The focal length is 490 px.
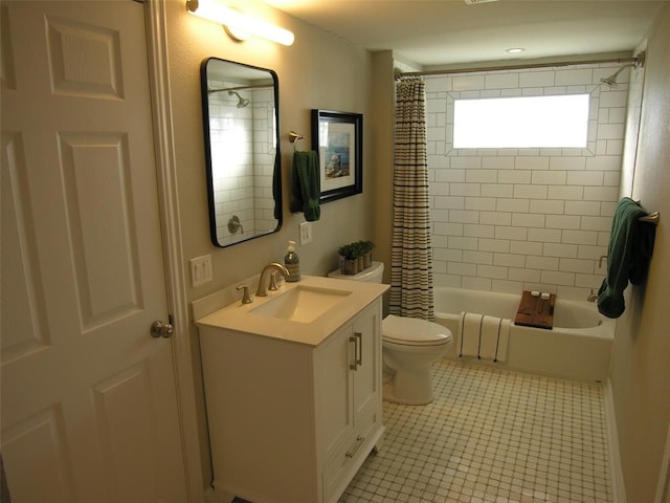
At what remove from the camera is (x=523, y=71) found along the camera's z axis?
3854mm

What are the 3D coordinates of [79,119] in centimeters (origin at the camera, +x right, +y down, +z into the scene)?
(-75, -38, 144)

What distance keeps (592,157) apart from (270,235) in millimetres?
2695

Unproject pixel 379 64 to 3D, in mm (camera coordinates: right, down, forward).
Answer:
(312, -1312, 3457)

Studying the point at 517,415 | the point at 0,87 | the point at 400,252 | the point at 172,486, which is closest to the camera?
the point at 0,87

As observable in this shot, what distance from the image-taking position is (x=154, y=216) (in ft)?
5.72

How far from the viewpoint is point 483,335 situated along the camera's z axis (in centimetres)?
355

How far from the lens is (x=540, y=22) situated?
106 inches

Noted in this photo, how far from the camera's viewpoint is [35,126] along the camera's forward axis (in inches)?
51.9

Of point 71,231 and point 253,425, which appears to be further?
point 253,425

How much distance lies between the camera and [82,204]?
58.0 inches

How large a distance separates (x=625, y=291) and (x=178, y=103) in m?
2.43

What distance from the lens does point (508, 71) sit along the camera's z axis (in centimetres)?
390

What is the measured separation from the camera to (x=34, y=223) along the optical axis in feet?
4.38

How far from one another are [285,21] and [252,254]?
1.16 metres

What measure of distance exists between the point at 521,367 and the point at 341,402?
189 cm

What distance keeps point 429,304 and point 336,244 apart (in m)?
0.95

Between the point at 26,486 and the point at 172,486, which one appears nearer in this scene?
the point at 26,486

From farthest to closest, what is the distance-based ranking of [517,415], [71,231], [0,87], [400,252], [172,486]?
1. [400,252]
2. [517,415]
3. [172,486]
4. [71,231]
5. [0,87]

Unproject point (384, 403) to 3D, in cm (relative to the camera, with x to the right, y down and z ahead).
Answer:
(31, 95, 307)

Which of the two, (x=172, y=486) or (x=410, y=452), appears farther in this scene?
(x=410, y=452)

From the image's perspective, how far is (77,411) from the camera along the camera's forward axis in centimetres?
150

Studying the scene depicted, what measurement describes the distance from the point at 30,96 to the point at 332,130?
186cm
